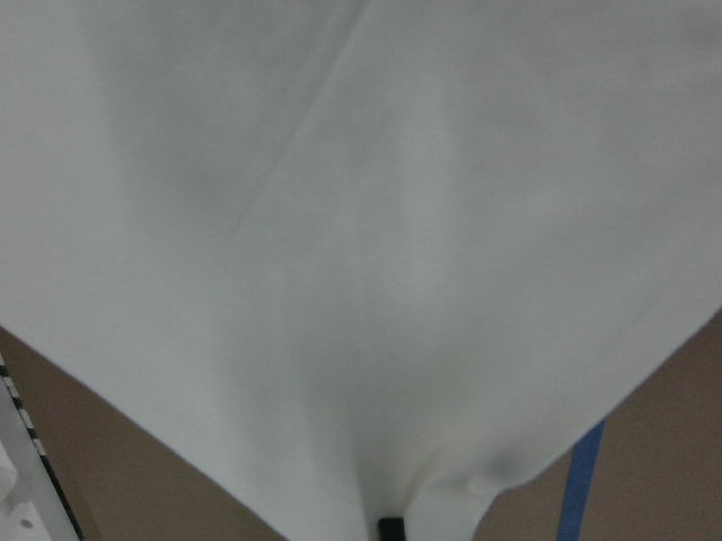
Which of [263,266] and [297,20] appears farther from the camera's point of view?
[263,266]

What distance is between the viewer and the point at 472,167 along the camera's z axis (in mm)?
179

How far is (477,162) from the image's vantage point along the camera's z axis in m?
0.178

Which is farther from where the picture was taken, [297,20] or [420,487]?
[420,487]

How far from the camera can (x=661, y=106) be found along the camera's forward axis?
0.538 feet

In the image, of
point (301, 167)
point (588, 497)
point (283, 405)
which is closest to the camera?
point (301, 167)

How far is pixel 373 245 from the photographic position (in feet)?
0.610

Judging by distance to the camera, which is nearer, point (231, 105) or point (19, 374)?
point (231, 105)

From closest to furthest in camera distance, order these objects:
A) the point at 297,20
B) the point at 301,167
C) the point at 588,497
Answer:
the point at 297,20, the point at 301,167, the point at 588,497

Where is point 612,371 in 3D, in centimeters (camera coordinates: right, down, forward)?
(9.6, 3.9, 20.0)

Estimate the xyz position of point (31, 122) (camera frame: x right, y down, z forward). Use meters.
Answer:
(-0.111, -0.049, 0.175)

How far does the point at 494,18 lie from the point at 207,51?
0.090 m

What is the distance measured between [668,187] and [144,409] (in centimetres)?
21.3

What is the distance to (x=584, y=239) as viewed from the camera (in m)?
0.184

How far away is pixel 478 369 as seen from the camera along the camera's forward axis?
0.191 metres

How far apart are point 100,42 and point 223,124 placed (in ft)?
0.145

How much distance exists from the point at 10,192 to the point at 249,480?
0.461 feet

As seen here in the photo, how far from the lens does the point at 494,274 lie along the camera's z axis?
186 millimetres

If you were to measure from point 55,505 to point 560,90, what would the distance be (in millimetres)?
319

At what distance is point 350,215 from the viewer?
0.606 ft

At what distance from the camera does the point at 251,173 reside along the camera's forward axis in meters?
0.186

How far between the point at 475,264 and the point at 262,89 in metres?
0.094

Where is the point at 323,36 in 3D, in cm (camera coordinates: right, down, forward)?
(-1.2, -7.1, 16.0)
